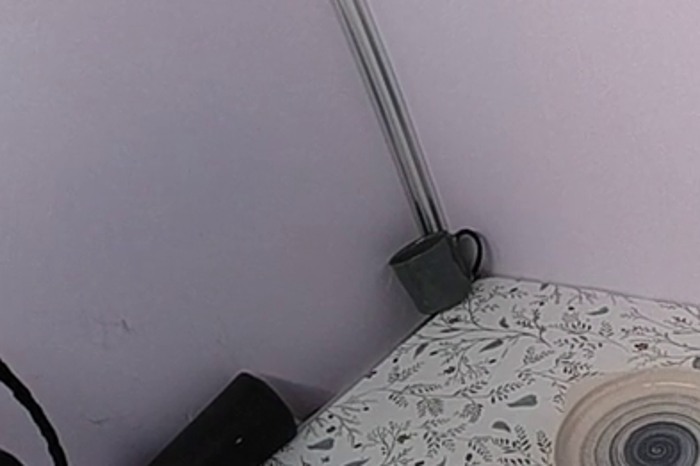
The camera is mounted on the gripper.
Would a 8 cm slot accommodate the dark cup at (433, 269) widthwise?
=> Nope.
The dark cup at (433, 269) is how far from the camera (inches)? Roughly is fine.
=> 32 in.
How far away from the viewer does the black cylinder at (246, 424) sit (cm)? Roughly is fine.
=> 66 cm.
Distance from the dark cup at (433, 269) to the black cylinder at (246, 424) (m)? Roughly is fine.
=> 0.33 m.
